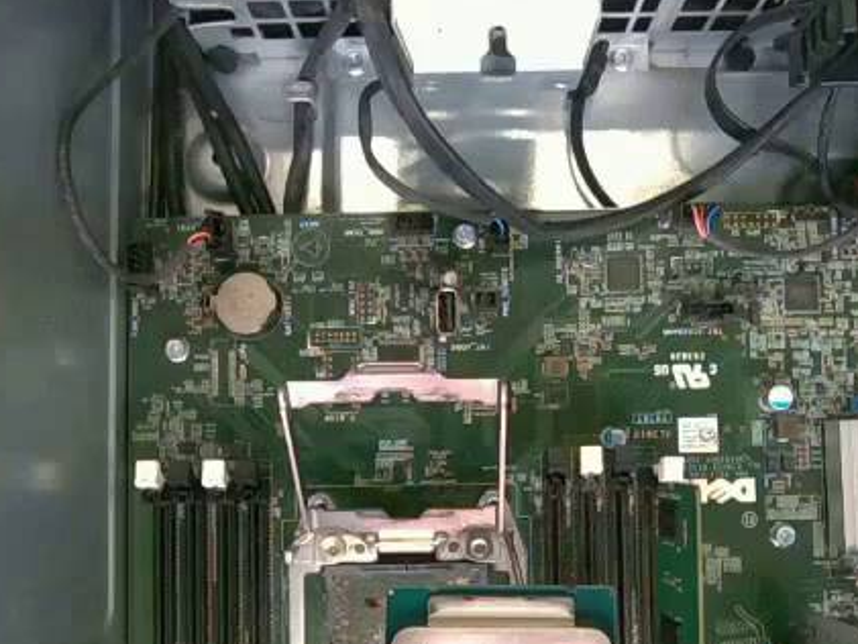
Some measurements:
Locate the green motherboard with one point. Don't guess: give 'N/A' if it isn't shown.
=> (769, 361)
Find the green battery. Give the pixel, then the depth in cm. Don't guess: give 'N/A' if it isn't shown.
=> N/A
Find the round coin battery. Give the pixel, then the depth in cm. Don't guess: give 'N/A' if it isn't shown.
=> (241, 306), 25.8 cm
